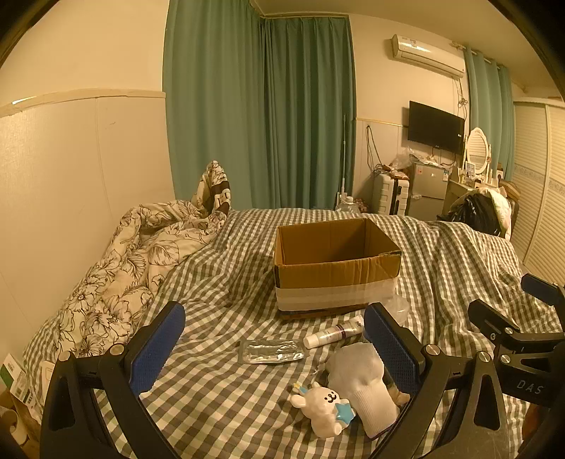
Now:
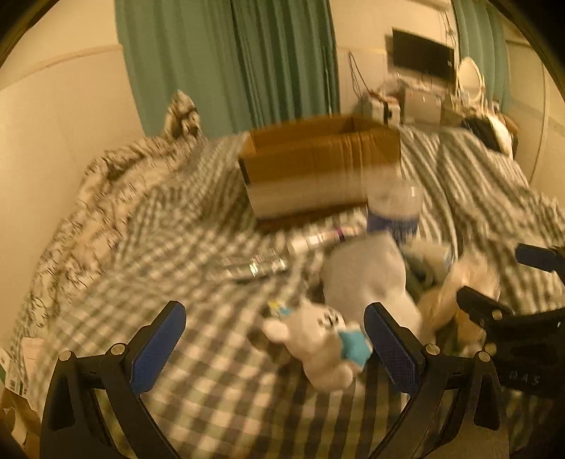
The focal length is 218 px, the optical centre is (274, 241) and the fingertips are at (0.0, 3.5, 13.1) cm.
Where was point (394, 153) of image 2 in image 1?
[394, 270]
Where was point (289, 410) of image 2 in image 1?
[300, 448]
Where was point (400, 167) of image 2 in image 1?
[397, 279]
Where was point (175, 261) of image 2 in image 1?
[213, 337]
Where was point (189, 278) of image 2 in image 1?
[226, 353]
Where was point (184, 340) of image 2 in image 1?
[236, 403]
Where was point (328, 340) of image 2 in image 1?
[329, 408]
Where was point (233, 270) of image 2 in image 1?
[264, 355]
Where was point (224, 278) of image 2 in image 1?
[257, 361]
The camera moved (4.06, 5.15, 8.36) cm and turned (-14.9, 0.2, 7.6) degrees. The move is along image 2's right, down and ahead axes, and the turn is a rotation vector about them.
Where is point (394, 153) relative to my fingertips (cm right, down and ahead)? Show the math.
Same point in image 1: (394, 270)
Lens distortion: too large to triangulate
Depth by eye: about 23.3 cm
Right of the camera: about 15.6 cm
Down from the camera: about -11.4 cm
From the fingertips = (right, down, depth) - fingertips = (15.6, -11.4, 23.3) - (0.0, 3.5, 13.1) = (15.6, -14.9, 10.2) cm
If I closed now, would that point be between the fingertips? no
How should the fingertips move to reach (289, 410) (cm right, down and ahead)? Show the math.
Same point in image 1: (300, 448)
Lens distortion: too large to triangulate
Depth by eye: about 11.2 cm
Right of the camera: about 1.0 cm
Down from the camera: about 11.2 cm
From the fingertips = (right, down, depth) - fingertips = (1.0, 11.2, 11.2) - (0.0, 3.5, 13.1) = (1.0, 7.7, -1.9) cm
If I closed now, would that point be between the fingertips? no
